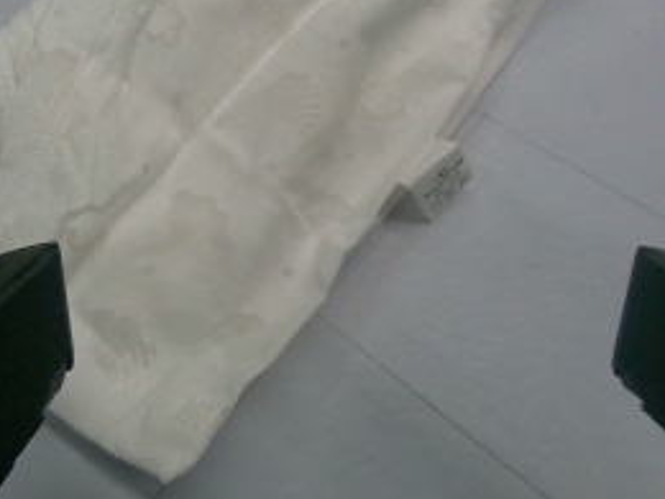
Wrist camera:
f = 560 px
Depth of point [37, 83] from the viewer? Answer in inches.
5.9

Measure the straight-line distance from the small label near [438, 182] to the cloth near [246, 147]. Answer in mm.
60

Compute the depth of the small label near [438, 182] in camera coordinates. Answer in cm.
17.5

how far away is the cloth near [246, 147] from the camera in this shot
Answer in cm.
15.9

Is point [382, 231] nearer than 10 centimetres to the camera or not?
nope

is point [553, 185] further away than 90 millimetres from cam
yep

